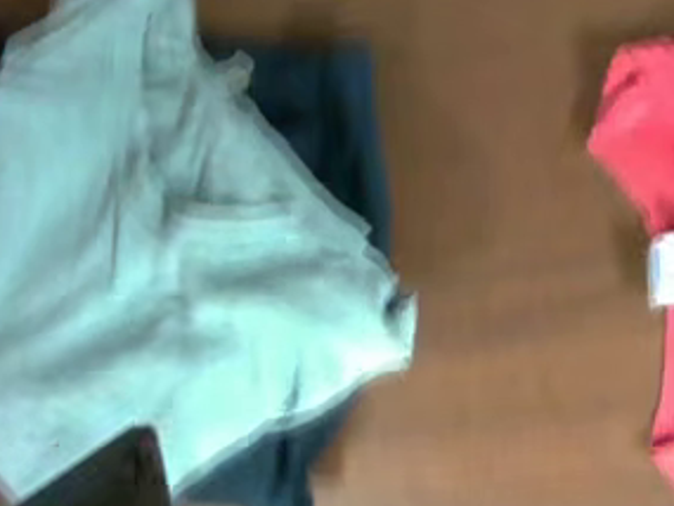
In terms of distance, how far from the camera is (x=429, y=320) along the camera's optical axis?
434 mm

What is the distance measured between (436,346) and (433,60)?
16.2 centimetres

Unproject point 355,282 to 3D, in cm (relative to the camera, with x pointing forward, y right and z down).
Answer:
(36.0, 1.0, 1.3)

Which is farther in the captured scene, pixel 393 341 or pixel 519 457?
pixel 519 457

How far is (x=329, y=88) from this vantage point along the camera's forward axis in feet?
1.32

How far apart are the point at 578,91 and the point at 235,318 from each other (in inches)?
8.52

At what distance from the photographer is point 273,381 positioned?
36.6 cm

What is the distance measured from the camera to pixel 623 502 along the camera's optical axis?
16.06 inches

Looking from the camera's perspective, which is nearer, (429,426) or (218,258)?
(218,258)

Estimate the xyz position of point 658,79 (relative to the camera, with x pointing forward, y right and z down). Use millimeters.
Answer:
(375, 166, -90)

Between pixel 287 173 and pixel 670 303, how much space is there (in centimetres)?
20.7

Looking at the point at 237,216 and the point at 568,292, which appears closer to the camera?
the point at 237,216

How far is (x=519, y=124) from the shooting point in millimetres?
414

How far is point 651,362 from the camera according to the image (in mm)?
400

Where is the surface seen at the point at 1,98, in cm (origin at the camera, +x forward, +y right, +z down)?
(38.6, -15.9, -7.5)

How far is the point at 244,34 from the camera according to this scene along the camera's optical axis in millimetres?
459

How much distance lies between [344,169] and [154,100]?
101 mm

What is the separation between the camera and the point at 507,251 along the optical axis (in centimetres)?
42.0

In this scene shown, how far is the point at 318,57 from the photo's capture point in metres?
0.42

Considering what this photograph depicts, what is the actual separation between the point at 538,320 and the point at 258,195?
16.8 cm

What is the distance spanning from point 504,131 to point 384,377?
0.15 m
